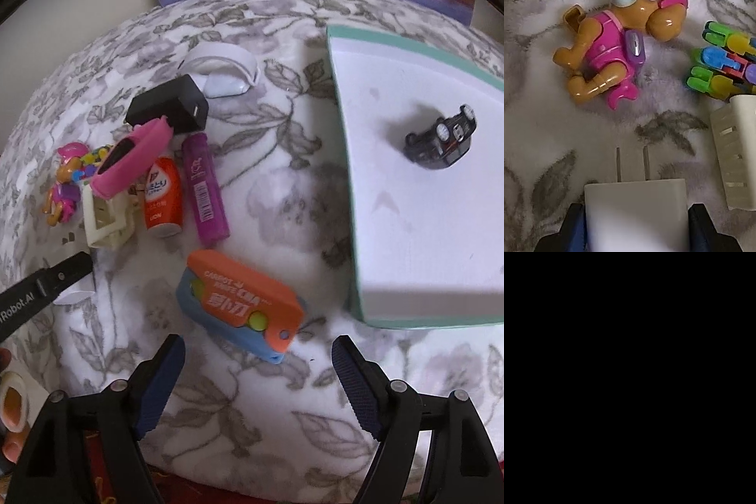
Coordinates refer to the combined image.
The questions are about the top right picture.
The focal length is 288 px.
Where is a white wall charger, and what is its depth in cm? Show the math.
Position in the image: (636, 237)
Edges: (586, 220), (687, 211)
Size in the image = √((687 - 586)² + (220 - 211)²) = 101 px
Physical size ≈ 3.9 cm
Depth = focal length · physical size / size in the image = 288 · 3.9 / 101 = 11.1 cm
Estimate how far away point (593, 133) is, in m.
0.138
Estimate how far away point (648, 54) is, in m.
0.150
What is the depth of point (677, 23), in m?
0.125
